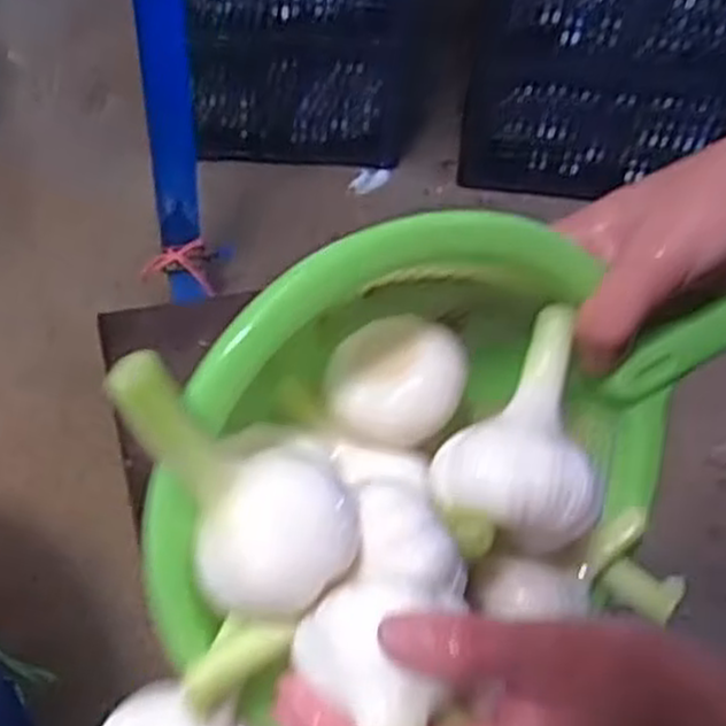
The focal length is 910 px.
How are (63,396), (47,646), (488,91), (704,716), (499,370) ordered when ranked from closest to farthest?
(704,716) < (499,370) < (47,646) < (63,396) < (488,91)

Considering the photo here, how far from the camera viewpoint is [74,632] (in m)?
1.077

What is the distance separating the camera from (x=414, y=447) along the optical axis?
1.260 feet

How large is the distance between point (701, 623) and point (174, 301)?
33.22 inches

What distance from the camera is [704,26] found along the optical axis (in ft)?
4.765

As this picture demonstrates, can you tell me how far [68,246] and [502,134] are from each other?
757 millimetres

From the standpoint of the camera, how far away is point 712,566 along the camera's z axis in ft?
3.957

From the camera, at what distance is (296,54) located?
5.110ft

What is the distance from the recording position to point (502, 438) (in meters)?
0.347

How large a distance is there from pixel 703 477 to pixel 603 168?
58.8cm

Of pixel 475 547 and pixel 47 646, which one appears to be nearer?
pixel 475 547

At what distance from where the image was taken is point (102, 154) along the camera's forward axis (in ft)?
5.888

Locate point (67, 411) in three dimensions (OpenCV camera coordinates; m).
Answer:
(-0.414, 0.069, 1.222)

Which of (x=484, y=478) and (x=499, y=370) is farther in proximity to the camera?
(x=499, y=370)

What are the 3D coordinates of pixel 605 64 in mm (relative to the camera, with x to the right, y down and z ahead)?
(349, -434, 1504)

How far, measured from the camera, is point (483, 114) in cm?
157.7

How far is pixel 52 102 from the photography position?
5.862 feet

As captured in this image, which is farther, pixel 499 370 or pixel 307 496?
pixel 499 370

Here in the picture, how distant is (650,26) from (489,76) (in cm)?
23.0

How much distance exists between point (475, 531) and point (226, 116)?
1415 mm

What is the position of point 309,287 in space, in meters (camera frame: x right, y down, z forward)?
(-0.019, -0.024, 0.309)

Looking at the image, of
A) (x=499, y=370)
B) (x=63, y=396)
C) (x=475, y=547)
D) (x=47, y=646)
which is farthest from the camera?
(x=63, y=396)

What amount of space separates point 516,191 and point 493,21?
27.4 cm
